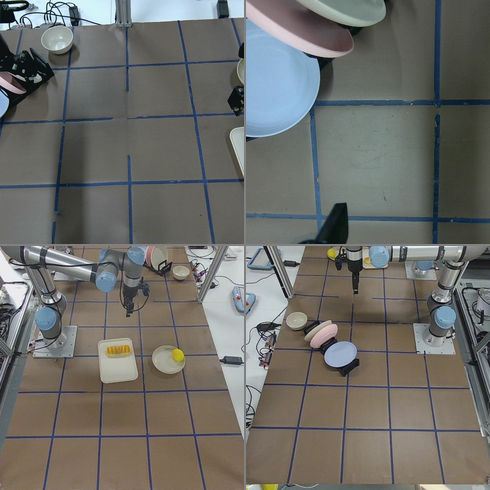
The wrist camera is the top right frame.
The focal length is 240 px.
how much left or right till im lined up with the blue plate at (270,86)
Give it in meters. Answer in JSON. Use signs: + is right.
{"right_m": -0.248}

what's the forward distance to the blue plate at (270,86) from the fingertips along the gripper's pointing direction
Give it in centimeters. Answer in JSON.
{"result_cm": 27.7}

